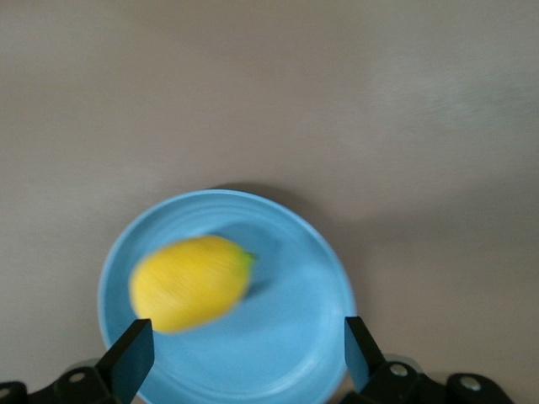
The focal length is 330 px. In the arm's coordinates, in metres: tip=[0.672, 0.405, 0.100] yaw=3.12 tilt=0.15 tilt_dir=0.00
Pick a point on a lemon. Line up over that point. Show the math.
Lemon: at (191, 281)
Spot straight below the gripper: (274, 266)
Error right in the image ≈ -0.047 m
Error up in the image ≈ 0.005 m (measured in the arm's xy plane; from this camera angle, the point appears below the landing spot)
Image right, in the arm's axes = (cos(yaw), sin(yaw)) = (cos(3.12), sin(3.12)) = (-1.000, 0.022)
Image up, in the arm's axes = (-sin(yaw), cos(yaw)) = (-0.022, -1.000)
Move = error right × image right + error up × image up = -0.047 × (-1.000, 0.022) + 0.005 × (-0.022, -1.000) = (0.047, -0.006) m
New position = tip + move = (0.672, 0.405) + (0.047, -0.006) = (0.719, 0.399) m
Length of the move = √(0.047² + (-0.006)²) = 0.047 m
Lined up already (within 0.02 m)? 0.047 ≥ 0.02, so no
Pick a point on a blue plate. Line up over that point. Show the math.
Blue plate: at (274, 351)
Spot straight below the gripper: (274, 266)
Error right in the image ≈ 0.000 m
Error up in the image ≈ -0.071 m
Image right, in the arm's axes = (cos(yaw), sin(yaw)) = (cos(3.12), sin(3.12)) = (-1.000, 0.022)
Image up, in the arm's axes = (-sin(yaw), cos(yaw)) = (-0.022, -1.000)
Move = error right × image right + error up × image up = 0.000 × (-1.000, 0.022) + (-0.071) × (-0.022, -1.000) = (0.002, 0.071) m
New position = tip + move = (0.672, 0.405) + (0.002, 0.071) = (0.674, 0.476) m
Length of the move = √(0.002² + 0.071²) = 0.071 m
Lined up already (within 0.02 m)? 0.071 ≥ 0.02, so no
